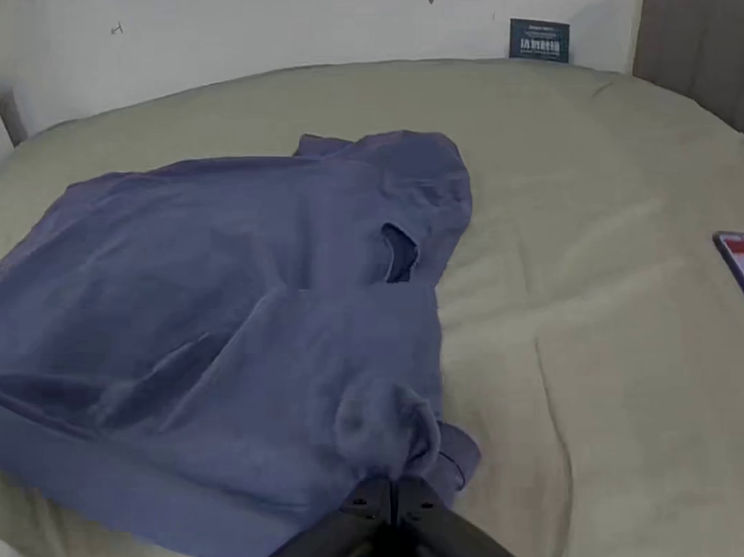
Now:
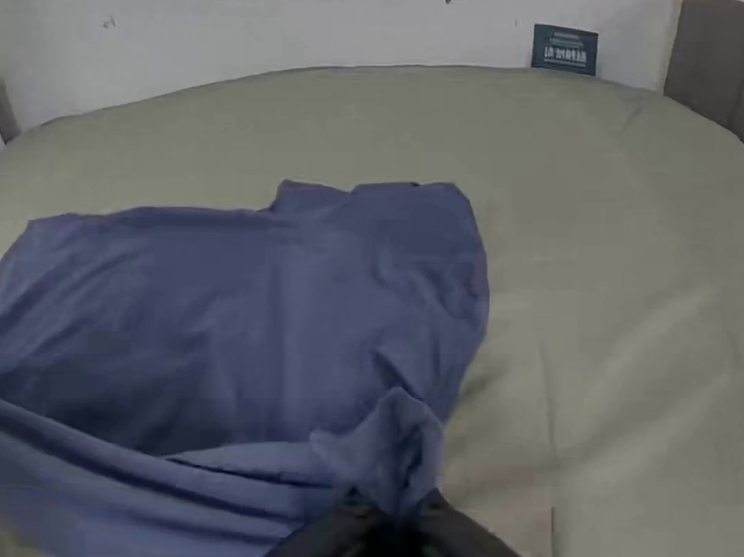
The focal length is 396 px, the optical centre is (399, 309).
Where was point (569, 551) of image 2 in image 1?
[554, 371]
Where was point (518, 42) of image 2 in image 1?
[495, 35]
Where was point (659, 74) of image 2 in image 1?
[627, 57]
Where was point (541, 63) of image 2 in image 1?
[518, 54]
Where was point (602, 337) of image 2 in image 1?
[566, 232]
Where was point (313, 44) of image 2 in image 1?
[309, 45]
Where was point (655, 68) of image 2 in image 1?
[623, 53]
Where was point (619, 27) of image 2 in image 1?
[589, 18]
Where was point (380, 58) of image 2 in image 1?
[371, 56]
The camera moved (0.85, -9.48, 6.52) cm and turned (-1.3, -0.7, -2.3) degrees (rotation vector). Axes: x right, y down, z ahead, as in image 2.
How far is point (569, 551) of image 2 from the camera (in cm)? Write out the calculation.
Same point in image 1: (554, 371)
Lens distortion: too large to triangulate
Depth by eye ≈ 18.1 cm
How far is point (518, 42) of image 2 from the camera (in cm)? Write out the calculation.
Same point in image 1: (495, 35)
Lens distortion: too large to triangulate
Depth by eye ≈ 83.6 cm
